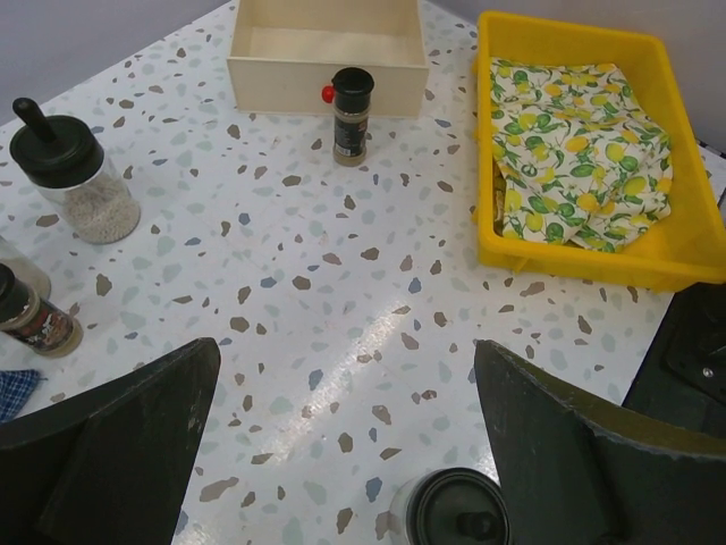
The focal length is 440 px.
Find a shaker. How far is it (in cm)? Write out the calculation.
Position in the image: (57, 150)
Edges: (40, 191), (100, 145)
Apparent span = √((100 - 40)² + (191 - 145)²) = 76 px
Actual span ≈ 6.3 cm
Distance from the camera = focal length × actual span / apparent span = 440 × 6.3 / 76 = 36.5 cm
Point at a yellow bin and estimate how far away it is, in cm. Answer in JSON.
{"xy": [697, 229], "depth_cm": 45.6}
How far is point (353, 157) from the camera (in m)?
0.503
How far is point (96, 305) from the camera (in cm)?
41.0
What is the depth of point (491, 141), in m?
0.467
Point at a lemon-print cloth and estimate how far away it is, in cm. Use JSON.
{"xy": [583, 159], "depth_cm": 47.6}
